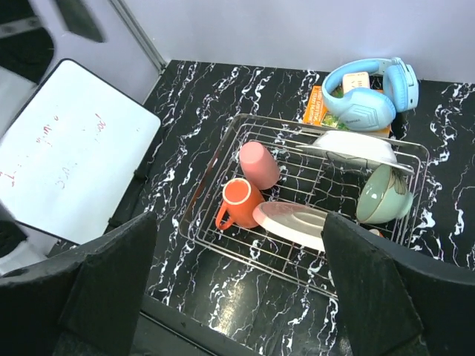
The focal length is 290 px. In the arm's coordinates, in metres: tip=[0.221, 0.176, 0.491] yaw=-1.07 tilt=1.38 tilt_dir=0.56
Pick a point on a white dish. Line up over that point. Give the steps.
White dish: at (297, 222)
Where the gripper would land: (315, 307)
Error right in the image: about 0.001 m
Error up in the image: about 0.110 m
Image right, in the arm's axes = (cos(yaw), sin(yaw)) = (cos(-1.07), sin(-1.07)) = (0.480, -0.877)
Image up, in the arm's axes = (-sin(yaw), cos(yaw)) = (0.877, 0.480)
Move = error right * image right + error up * image up = 0.001 * (0.480, -0.877) + 0.110 * (0.877, 0.480) = (0.097, 0.052) m
Goal = tip + move = (0.221, 0.176) + (0.097, 0.052) = (0.318, 0.228) m
Distance to move = sqrt(0.097^2 + 0.052^2) = 0.110 m
Lined up to begin with (within 0.02 m)? 0.110 >= 0.02, so no
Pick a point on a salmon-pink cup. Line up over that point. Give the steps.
Salmon-pink cup: at (260, 166)
Where the gripper would land: (315, 307)
Error right in the image: about -0.067 m
Error up in the image: about 0.254 m
Image right, in the arm's axes = (cos(yaw), sin(yaw)) = (cos(-1.07), sin(-1.07)) = (0.480, -0.877)
Image up, in the arm's axes = (-sin(yaw), cos(yaw)) = (0.877, 0.480)
Move = error right * image right + error up * image up = -0.067 * (0.480, -0.877) + 0.254 * (0.877, 0.480) = (0.191, 0.181) m
Goal = tip + move = (0.221, 0.176) + (0.191, 0.181) = (0.412, 0.357) m
Distance to move = sqrt(0.191^2 + 0.181^2) = 0.263 m
Lined up to begin with (within 0.02 m)? 0.263 >= 0.02, so no
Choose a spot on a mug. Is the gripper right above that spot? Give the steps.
Mug: at (241, 196)
Where the gripper would land: (315, 307)
Error right in the image: about -0.104 m
Error up in the image: about 0.189 m
Image right, in the arm's axes = (cos(yaw), sin(yaw)) = (cos(-1.07), sin(-1.07)) = (0.480, -0.877)
Image up, in the arm's axes = (-sin(yaw), cos(yaw)) = (0.877, 0.480)
Move = error right * image right + error up * image up = -0.104 * (0.480, -0.877) + 0.189 * (0.877, 0.480) = (0.116, 0.182) m
Goal = tip + move = (0.221, 0.176) + (0.116, 0.182) = (0.337, 0.358) m
Distance to move = sqrt(0.116^2 + 0.182^2) = 0.216 m
Lined up (within 0.02 m)? 0.216 >= 0.02, so no
